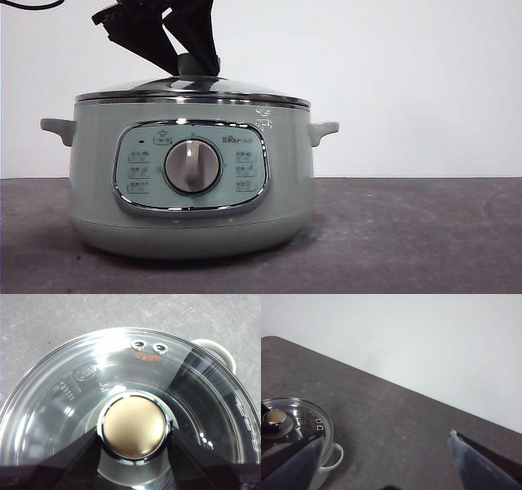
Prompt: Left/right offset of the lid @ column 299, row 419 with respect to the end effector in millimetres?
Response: left: 220

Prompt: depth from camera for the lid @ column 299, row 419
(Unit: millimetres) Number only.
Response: 506

